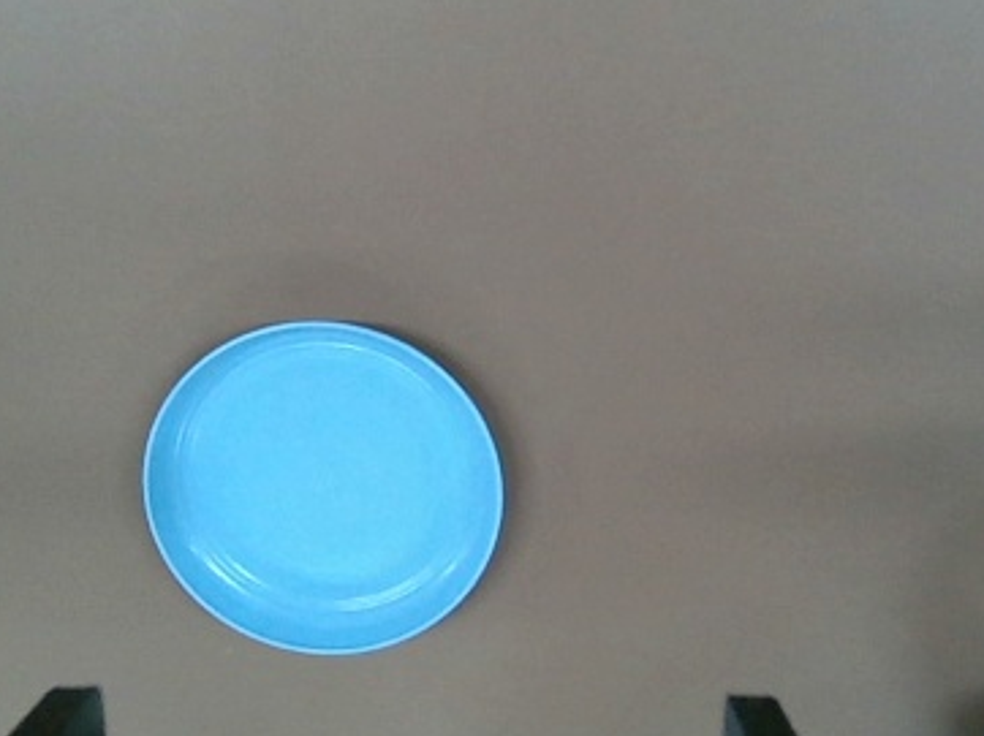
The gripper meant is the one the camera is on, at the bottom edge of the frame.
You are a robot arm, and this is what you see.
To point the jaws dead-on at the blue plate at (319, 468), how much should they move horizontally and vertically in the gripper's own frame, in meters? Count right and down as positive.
-0.084, 0.064
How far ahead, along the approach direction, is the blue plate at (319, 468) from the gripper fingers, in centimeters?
42.9
